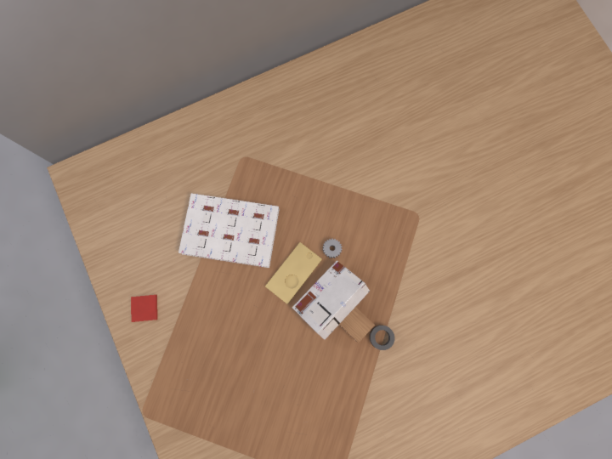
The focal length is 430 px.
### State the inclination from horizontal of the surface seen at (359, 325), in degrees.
0

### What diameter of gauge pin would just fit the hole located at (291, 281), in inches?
1.2

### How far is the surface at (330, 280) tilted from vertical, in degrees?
59

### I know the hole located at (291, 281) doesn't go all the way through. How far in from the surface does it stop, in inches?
0.3

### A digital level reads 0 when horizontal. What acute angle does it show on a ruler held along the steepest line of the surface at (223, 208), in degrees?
0

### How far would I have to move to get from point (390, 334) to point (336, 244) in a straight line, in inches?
8.7

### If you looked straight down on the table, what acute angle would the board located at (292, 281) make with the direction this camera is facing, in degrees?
39

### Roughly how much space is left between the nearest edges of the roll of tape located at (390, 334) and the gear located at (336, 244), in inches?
6.7

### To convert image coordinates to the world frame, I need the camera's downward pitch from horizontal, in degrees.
79

